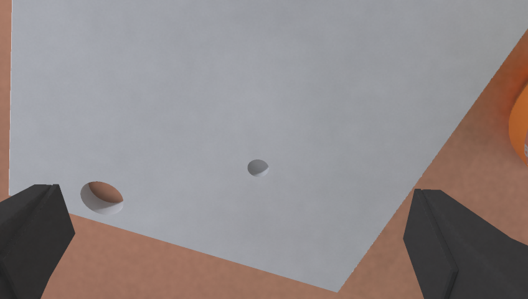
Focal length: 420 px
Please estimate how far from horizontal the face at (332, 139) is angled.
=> approx. 0°
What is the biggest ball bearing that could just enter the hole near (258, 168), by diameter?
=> approx. 10 millimeters
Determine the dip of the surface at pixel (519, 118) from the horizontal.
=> approx. 90°
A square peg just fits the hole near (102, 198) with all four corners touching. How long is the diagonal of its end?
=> approx. 21 millimeters
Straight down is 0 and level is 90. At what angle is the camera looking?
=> approx. 33°
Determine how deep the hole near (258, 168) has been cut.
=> approx. 4 millimeters
